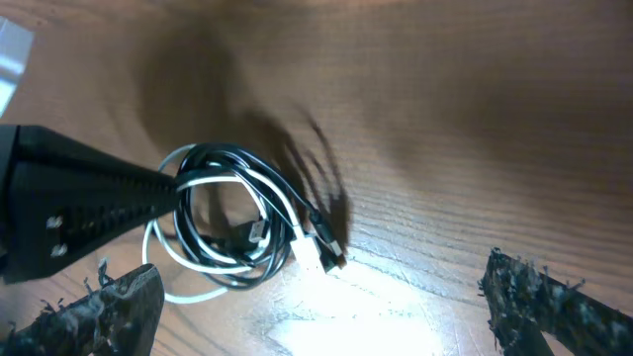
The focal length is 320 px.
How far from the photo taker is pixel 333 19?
20.7 cm

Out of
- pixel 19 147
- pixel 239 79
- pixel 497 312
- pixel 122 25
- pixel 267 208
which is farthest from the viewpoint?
pixel 122 25

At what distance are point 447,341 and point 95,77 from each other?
1.173 feet

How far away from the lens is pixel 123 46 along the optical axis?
0.286 meters

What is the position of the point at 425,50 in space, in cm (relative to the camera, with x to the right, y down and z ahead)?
(6.5, -7.3, 18.5)

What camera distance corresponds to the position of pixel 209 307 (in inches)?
9.47

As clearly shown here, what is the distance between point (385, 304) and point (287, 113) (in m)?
0.136

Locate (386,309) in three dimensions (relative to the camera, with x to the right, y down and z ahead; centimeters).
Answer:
(4.3, 7.8, 18.9)

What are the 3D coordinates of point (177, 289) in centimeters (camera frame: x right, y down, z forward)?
(-10.8, 8.9, 25.3)

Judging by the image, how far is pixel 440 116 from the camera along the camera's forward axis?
181 mm

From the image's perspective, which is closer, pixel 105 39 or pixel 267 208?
pixel 267 208

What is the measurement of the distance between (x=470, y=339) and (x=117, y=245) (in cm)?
28.4

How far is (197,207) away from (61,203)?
0.106 metres

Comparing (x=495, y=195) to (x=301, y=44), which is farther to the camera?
(x=301, y=44)

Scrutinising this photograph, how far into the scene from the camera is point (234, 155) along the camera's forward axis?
0.198 metres

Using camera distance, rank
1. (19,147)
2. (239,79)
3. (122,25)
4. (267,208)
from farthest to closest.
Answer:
(122,25) → (239,79) → (267,208) → (19,147)

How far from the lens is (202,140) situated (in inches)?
9.74

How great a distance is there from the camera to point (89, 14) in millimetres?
306

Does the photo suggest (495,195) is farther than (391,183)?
No

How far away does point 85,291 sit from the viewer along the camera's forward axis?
0.299 m

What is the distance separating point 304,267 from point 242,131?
10.5 centimetres

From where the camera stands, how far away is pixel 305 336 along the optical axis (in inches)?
8.24

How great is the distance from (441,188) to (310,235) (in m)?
0.082
